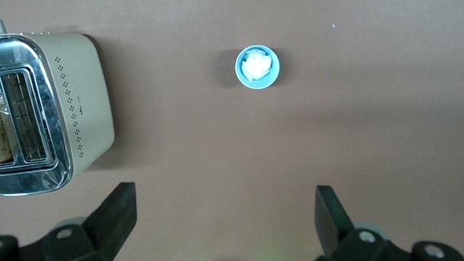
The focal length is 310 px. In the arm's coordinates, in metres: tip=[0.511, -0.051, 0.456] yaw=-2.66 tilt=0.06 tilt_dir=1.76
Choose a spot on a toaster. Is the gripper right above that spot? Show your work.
Toaster: pixel (53, 124)
Spot straight below the gripper: (244, 85)
Offset right in the image ≈ -0.287 m
Offset up in the image ≈ -0.032 m
Image right, in the arm's axes = (cos(yaw), sin(yaw)) = (cos(-2.66), sin(-2.66)) = (-0.886, -0.463)
Image up, in the arm's axes = (-sin(yaw), cos(yaw)) = (0.463, -0.886)
Move = offset right × image right + offset up × image up = -0.287 × (-0.886, -0.463) + (-0.032) × (0.463, -0.886) = (0.239, 0.161) m
Target = tip + move = (0.511, -0.051) + (0.239, 0.161) = (0.750, 0.110) m
Distance to move = √(0.239² + 0.161²) = 0.288 m
Lined up (within 0.02 m)? 0.288 ≥ 0.02, so no
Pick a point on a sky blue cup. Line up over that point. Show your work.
Sky blue cup: pixel (268, 79)
Spot straight below the gripper: (244, 85)
Offset right in the image ≈ 0.046 m
Offset up in the image ≈ 0.017 m
Image right, in the arm's axes = (cos(yaw), sin(yaw)) = (cos(-2.66), sin(-2.66)) = (-0.886, -0.463)
Image up, in the arm's axes = (-sin(yaw), cos(yaw)) = (0.463, -0.886)
Move = offset right × image right + offset up × image up = 0.046 × (-0.886, -0.463) + 0.017 × (0.463, -0.886) = (-0.033, -0.036) m
Target = tip + move = (0.511, -0.051) + (-0.033, -0.036) = (0.478, -0.087) m
Distance to move = √((-0.033)² + (-0.036)²) = 0.049 m
Lined up to begin with (within 0.02 m)? 0.049 ≥ 0.02, so no
